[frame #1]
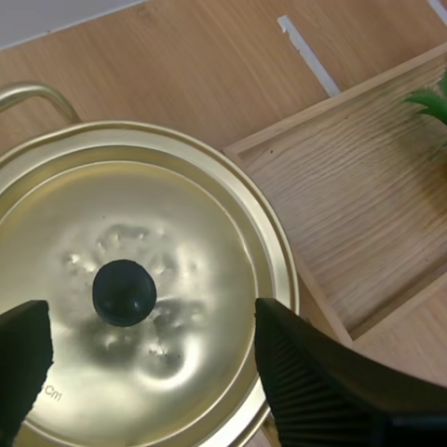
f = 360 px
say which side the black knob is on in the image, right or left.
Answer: left
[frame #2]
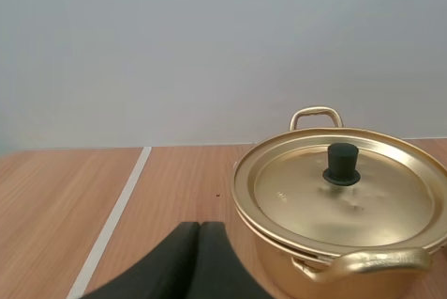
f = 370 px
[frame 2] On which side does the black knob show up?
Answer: right
